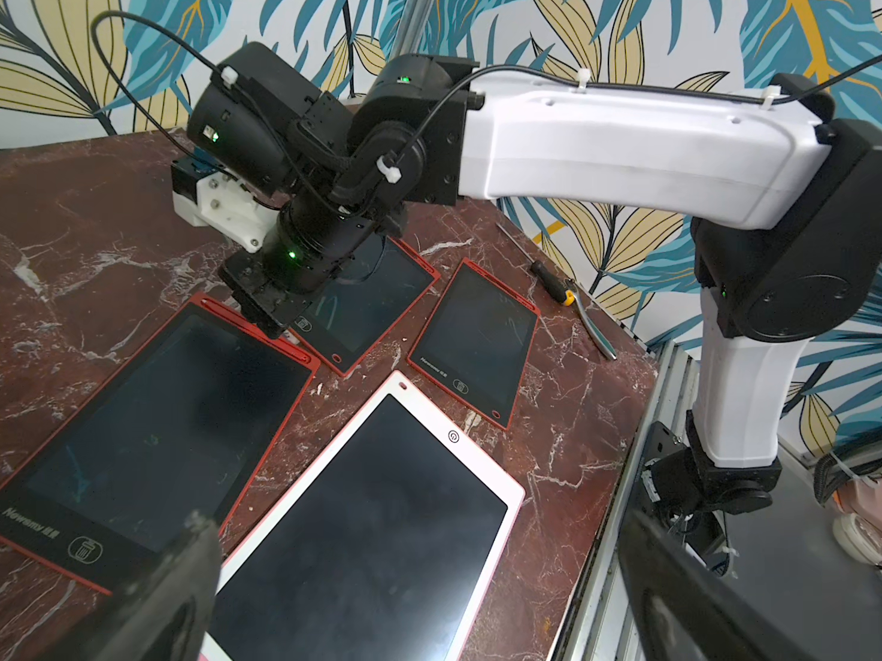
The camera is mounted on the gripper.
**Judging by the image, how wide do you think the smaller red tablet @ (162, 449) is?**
Something like 0.143 metres.

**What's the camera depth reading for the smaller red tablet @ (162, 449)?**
It's roughly 0.325 metres from the lens.

